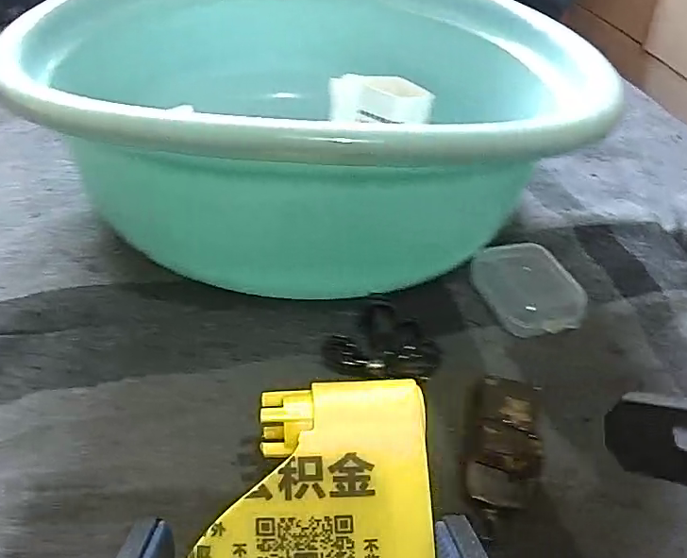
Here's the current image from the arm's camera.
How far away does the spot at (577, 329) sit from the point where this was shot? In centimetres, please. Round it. 23
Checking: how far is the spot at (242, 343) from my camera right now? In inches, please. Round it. 8
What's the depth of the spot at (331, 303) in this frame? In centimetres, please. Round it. 23
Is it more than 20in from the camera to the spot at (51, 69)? No
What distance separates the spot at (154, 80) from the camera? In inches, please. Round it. 12
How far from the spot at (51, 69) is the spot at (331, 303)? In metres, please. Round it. 0.17
